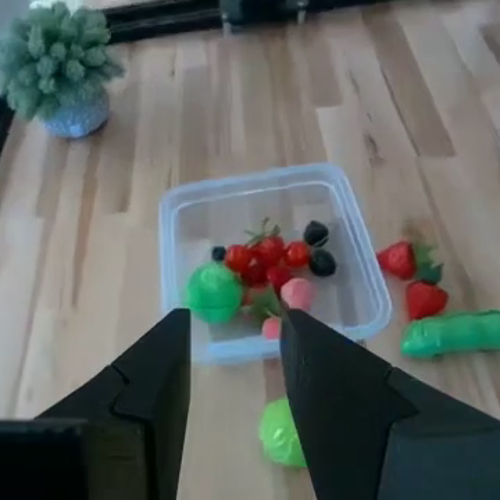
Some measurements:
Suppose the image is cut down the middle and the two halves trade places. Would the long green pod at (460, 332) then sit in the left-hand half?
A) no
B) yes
B
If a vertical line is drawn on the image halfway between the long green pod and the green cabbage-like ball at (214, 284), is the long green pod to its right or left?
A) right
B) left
A
